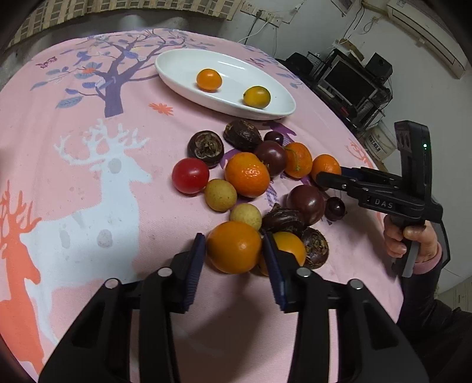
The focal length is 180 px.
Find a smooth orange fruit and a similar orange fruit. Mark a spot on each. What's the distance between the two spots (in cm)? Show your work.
Smooth orange fruit: at (234, 247), depth ≈ 10.8 cm
Similar orange fruit: at (291, 246), depth ≈ 12.5 cm
Difference across the image ≈ 4.2 cm
Depth difference = 12.5 - 10.8 = 1.7 cm
Distance = √(difference across the image² + depth difference²) = √(4.2² + 1.7²) = 4.5 cm
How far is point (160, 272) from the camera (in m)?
0.07
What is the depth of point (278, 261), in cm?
8.7
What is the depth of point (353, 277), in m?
0.17
